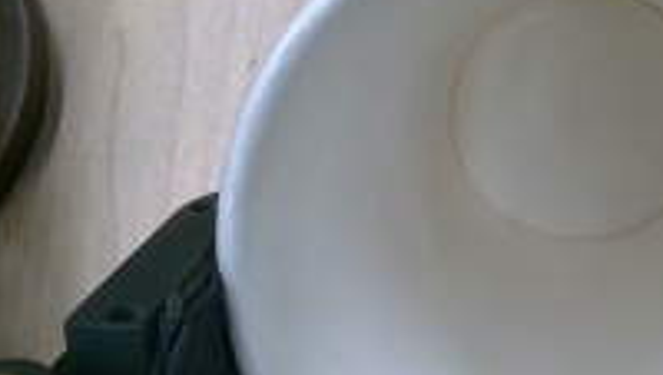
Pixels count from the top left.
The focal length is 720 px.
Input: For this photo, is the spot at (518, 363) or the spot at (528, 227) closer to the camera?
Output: spot at (518, 363)
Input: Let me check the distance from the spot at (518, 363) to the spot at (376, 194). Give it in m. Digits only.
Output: 0.030
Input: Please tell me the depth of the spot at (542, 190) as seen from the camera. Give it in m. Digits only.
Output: 0.119
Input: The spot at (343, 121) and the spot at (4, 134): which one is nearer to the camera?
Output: spot at (343, 121)
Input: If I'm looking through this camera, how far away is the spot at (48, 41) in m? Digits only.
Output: 0.195
